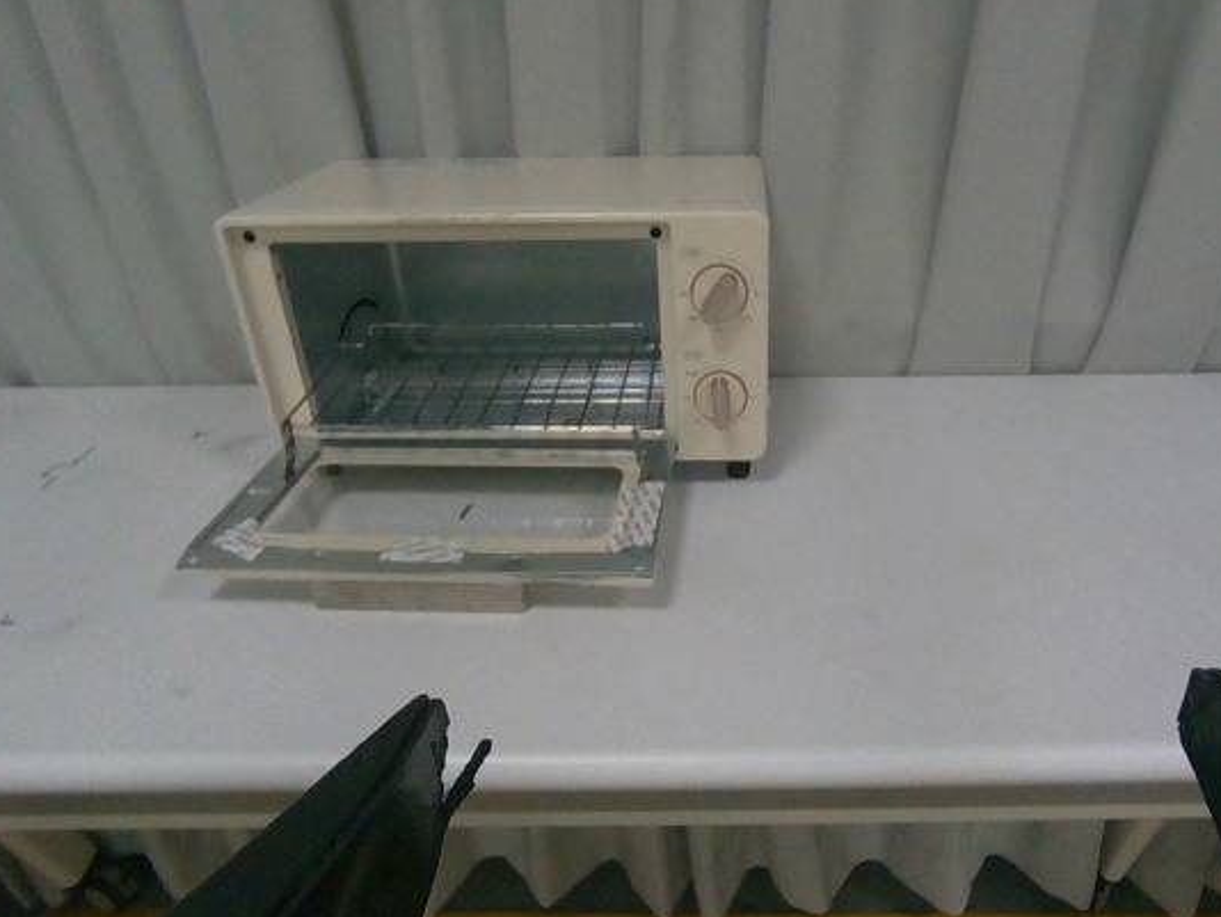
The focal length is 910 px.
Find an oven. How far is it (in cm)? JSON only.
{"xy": [492, 344], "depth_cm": 77.1}
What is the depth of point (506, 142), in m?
0.723
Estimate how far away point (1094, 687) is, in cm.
48.2
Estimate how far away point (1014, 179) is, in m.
0.719
